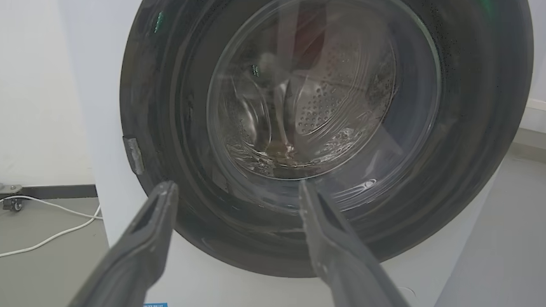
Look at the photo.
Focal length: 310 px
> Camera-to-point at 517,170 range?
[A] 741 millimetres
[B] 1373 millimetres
B
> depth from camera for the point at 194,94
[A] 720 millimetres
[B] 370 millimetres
B
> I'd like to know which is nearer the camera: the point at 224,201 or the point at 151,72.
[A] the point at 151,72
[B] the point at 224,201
A
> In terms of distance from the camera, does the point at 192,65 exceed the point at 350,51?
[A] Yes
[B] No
B
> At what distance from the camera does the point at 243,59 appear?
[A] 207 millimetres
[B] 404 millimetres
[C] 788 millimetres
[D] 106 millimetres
B
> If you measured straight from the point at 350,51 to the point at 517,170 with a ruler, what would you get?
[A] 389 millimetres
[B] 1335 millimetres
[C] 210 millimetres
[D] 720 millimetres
B
